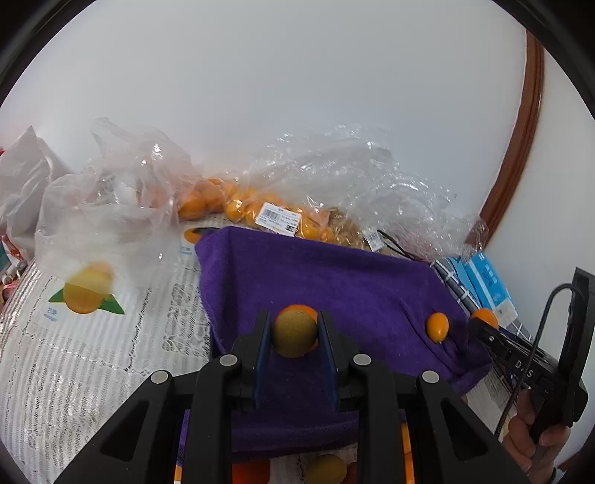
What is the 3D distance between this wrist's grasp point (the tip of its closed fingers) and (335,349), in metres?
0.051

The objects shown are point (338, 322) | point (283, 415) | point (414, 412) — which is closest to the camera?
point (414, 412)

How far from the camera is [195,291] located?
205 mm

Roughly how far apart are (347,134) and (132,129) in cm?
38.2

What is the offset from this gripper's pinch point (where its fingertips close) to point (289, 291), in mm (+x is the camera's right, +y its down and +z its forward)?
(-4, 0, 110)

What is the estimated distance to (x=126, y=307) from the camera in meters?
0.160

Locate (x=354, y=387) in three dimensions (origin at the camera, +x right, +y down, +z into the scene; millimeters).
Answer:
(21, 45, 69)

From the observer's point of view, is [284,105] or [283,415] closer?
[283,415]

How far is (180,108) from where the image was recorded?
0.277 meters

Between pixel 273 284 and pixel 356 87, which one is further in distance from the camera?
pixel 356 87

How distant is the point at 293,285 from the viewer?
25.0 centimetres

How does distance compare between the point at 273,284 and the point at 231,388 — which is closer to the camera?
the point at 231,388

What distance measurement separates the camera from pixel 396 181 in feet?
1.304

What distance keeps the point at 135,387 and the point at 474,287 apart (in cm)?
54.4

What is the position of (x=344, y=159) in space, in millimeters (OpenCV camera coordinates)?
(91, -174, 371)

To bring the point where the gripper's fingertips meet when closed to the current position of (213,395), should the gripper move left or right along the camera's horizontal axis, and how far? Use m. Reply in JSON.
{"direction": "left", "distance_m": 0.024}

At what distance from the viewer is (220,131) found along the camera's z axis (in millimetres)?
318

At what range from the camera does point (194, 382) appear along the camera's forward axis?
2.70 inches

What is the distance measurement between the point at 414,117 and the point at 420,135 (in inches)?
1.70

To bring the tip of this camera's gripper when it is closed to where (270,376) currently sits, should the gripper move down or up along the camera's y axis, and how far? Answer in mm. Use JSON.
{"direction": "down", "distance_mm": 56}

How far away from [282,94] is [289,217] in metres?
0.208

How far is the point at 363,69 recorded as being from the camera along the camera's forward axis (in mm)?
284

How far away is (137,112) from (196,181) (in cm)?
19.3

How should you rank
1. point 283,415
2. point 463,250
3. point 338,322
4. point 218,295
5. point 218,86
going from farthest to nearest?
point 463,250, point 218,86, point 338,322, point 218,295, point 283,415

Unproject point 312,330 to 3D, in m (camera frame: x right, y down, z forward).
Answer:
(0.009, 0.035, 0.107)

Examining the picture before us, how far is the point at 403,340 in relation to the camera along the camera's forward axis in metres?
0.231

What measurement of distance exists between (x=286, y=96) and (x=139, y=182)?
0.273 meters
